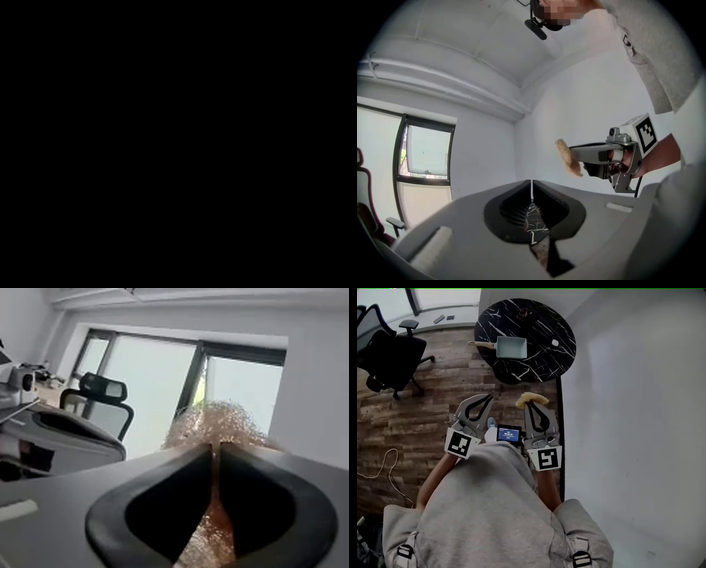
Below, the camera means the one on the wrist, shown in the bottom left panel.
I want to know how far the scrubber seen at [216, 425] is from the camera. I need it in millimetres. 125
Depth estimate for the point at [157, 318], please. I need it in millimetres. 1994
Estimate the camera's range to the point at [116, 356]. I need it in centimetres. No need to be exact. 306
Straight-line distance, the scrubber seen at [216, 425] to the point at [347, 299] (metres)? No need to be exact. 1.32
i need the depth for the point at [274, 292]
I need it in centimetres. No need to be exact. 94
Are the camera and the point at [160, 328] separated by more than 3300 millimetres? No
